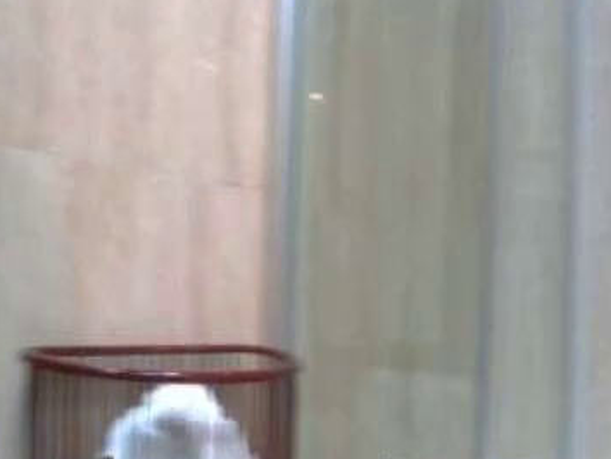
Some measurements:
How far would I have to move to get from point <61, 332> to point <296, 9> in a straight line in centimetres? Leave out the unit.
59.4
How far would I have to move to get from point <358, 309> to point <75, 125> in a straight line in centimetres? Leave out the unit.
48.1
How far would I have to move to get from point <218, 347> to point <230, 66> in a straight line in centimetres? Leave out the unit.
36.7
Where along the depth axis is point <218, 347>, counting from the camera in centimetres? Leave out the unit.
91.3
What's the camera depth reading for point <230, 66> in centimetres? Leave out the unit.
98.5
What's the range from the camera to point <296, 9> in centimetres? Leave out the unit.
104.0
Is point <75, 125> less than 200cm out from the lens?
Yep
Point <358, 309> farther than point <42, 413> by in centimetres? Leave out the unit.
18.9
